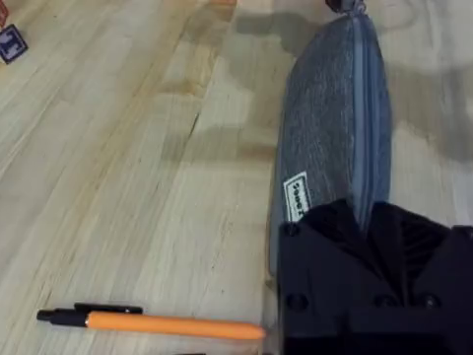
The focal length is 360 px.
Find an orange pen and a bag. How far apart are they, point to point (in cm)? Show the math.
Orange pen: pixel (103, 317), depth ~ 22.7 cm
Bag: pixel (336, 127), depth ~ 21.7 cm
Gap in the image plane ~ 18.7 cm
Depth gap = 22.7 - 21.7 = 1.0 cm
Straight-line distance = sqrt(gap in the image plane**2 + depth gap**2) = sqrt(18.7**2 + 1.0**2) = 18.7 cm
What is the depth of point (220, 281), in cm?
25.0
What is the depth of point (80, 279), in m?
0.248
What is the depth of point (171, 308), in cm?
24.0
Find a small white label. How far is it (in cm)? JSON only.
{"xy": [295, 186], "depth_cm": 23.0}
